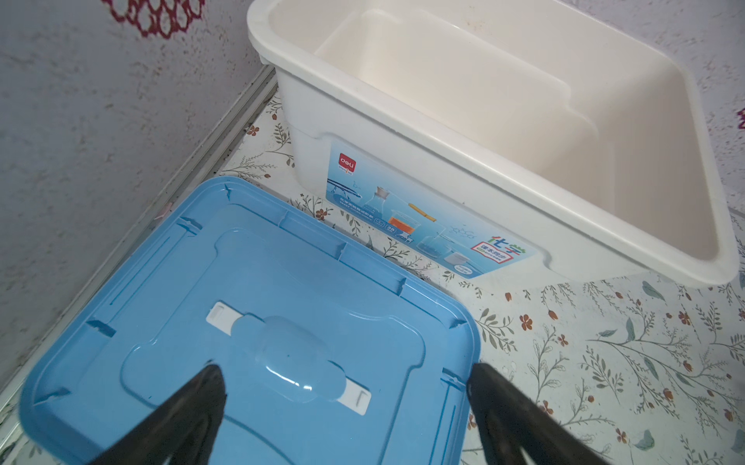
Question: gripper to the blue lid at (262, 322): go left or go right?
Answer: left

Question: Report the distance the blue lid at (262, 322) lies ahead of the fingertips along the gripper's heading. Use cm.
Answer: 12.4 centimeters

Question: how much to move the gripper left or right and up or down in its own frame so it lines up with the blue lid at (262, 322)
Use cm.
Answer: left by 8.1 centimeters; down by 9.6 centimeters

